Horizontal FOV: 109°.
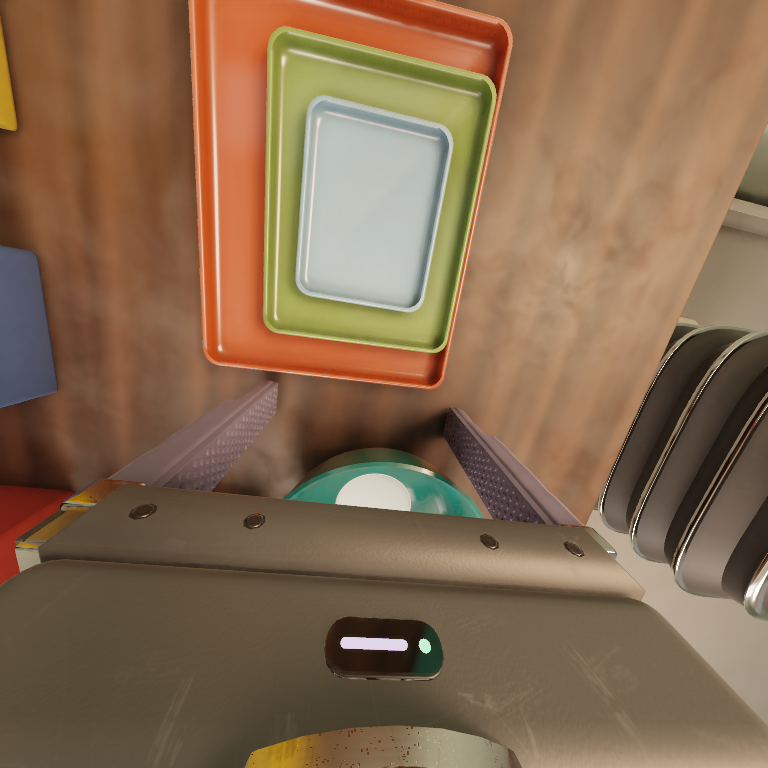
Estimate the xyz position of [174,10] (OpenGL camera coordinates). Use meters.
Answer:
(-0.108, 0.192, -0.140)

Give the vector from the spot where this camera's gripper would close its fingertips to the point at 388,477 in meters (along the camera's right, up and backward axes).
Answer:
(0.018, -0.056, -0.012)

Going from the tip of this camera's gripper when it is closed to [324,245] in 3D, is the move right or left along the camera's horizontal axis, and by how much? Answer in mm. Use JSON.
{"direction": "left", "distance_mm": 21}

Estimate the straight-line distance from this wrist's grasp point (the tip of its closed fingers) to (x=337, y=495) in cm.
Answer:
7.5

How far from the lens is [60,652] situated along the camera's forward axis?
3.7cm

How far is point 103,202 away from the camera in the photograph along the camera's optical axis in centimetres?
16.1

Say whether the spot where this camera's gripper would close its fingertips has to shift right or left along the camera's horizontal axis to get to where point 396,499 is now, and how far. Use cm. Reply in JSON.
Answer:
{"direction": "right", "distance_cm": 2.5}

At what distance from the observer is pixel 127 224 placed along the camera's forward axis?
0.17m

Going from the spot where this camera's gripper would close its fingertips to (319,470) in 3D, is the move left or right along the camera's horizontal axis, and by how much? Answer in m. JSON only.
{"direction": "left", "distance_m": 0.024}

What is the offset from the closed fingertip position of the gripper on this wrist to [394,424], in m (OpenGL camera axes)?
(0.023, -0.012, -0.007)

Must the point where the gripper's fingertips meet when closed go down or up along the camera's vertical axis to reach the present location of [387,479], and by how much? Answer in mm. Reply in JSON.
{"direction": "down", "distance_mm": 57}

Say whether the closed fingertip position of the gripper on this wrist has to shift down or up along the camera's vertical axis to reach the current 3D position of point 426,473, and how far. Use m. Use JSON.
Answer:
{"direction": "down", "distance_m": 0.032}

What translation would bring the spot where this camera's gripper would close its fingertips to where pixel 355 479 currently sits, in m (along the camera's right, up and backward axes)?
(-0.008, -0.057, -0.011)

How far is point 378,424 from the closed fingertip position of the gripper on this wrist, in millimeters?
17

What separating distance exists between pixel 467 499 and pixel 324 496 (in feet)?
0.36

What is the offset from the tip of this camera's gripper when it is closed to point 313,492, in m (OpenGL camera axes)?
(-0.038, -0.063, 0.001)

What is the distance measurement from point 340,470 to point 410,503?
0.334 ft

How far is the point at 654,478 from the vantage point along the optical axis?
1.795ft

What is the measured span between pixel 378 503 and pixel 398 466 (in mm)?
89

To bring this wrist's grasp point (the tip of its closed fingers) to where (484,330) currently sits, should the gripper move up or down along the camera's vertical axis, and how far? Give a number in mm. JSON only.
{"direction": "up", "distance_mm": 58}
